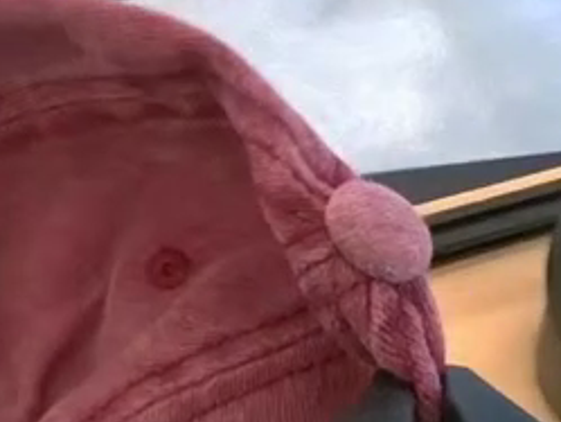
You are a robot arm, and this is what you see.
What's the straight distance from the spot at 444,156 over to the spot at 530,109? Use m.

about 0.233 m

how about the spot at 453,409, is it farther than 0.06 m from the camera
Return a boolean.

true

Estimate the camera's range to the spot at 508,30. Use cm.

about 163.4 cm

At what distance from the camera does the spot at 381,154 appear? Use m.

about 1.441 m

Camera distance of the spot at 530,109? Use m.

about 1.507 m

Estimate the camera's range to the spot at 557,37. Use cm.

about 162.3 cm

